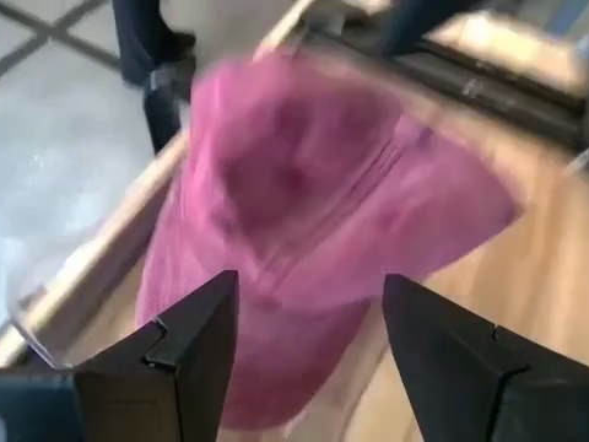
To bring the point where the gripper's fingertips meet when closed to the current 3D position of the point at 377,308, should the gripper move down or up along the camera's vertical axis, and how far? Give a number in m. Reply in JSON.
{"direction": "down", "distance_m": 0.046}

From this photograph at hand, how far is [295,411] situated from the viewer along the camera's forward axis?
0.824ft

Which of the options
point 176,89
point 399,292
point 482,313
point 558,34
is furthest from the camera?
point 558,34

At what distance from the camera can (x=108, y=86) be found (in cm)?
147.8

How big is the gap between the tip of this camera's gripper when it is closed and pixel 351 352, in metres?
0.190

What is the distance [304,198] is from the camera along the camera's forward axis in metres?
0.227

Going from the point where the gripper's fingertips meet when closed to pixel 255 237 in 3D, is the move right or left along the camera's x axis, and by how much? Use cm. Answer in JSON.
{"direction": "left", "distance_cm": 2.9}

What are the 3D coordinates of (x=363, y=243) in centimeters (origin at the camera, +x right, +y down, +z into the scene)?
(3.5, 1.2, 20.3)

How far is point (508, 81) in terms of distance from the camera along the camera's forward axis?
0.433 meters

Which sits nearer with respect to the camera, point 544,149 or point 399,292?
point 399,292

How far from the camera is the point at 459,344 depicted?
71 millimetres

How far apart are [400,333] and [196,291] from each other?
0.049 m

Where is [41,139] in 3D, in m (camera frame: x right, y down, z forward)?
(-0.871, -0.280, 1.337)

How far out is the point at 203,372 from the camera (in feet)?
0.234

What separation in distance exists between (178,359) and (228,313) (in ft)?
0.093

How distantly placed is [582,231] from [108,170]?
1303 mm

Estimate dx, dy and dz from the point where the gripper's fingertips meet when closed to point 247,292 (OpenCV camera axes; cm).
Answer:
(-3.2, 1.7, 9.8)

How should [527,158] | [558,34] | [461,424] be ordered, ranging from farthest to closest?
[558,34] → [527,158] → [461,424]

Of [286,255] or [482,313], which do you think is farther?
[482,313]

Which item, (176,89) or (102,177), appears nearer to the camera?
(176,89)

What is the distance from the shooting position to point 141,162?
1331 mm

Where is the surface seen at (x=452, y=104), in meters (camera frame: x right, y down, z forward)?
(0.166, -0.122, 0.422)

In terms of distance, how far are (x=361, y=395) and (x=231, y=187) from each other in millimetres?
166

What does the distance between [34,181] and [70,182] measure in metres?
0.113

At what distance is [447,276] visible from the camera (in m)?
0.320

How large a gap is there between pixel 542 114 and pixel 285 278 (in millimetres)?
373

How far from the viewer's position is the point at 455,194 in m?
0.200
